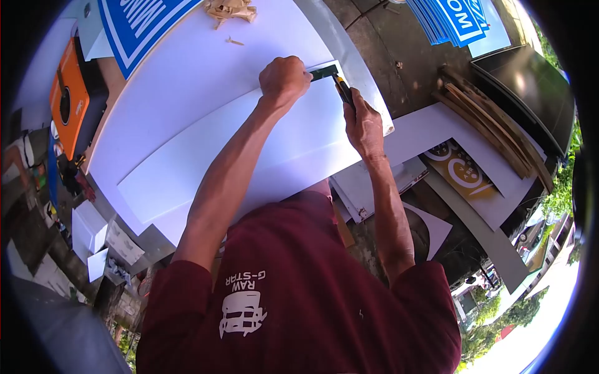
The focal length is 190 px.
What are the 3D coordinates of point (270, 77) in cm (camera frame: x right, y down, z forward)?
(-4.2, -20.0, 28.7)

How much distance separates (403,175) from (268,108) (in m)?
1.067

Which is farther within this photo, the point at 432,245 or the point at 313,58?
the point at 432,245

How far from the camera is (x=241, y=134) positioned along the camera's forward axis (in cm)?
27.9

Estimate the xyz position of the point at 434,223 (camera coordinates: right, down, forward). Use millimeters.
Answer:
(732, 160, 798)

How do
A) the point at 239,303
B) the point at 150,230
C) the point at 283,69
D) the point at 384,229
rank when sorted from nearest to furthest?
the point at 239,303, the point at 283,69, the point at 384,229, the point at 150,230

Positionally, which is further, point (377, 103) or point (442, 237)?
point (442, 237)

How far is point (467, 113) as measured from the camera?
0.860 m

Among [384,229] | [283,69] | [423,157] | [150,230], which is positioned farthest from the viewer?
[423,157]

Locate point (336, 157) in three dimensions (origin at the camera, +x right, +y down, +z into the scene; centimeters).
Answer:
(11.1, -9.6, 50.3)

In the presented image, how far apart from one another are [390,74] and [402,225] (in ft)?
3.626

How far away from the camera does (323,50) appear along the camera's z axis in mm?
355

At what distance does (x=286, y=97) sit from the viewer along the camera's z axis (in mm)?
280

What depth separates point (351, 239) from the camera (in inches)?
42.02

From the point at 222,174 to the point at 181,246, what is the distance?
119mm

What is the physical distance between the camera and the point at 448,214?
0.774 meters

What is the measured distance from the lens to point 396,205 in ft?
1.122

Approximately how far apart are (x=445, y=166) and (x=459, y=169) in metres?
0.102

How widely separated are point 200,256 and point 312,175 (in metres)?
0.361

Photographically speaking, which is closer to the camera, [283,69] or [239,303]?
[239,303]

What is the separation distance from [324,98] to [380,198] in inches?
11.36

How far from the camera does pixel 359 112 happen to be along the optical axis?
1.057ft

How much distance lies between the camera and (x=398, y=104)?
3.437 ft
